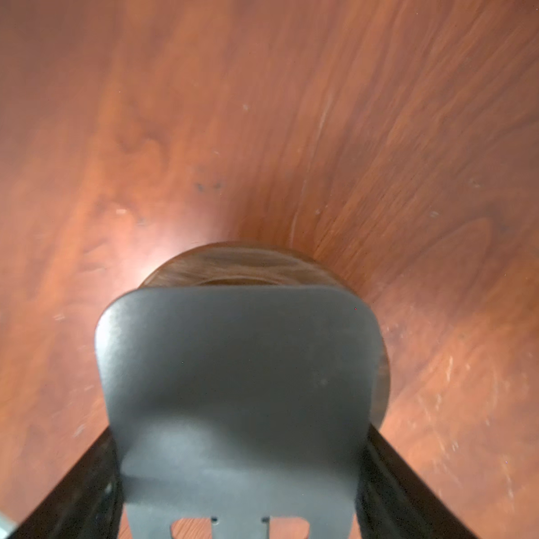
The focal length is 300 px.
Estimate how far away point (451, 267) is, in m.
0.124
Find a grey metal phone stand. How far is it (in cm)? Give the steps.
Pixel: (239, 371)
Edge pixels: (108, 412), (368, 412)
Apparent size = 368 - 108 = 260 px
Actual size ≈ 6.4 cm
Distance = focal length × actual size / apparent size = 300 × 6.4 / 260 = 7.4 cm
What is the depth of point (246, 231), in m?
0.139
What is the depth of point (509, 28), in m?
0.101
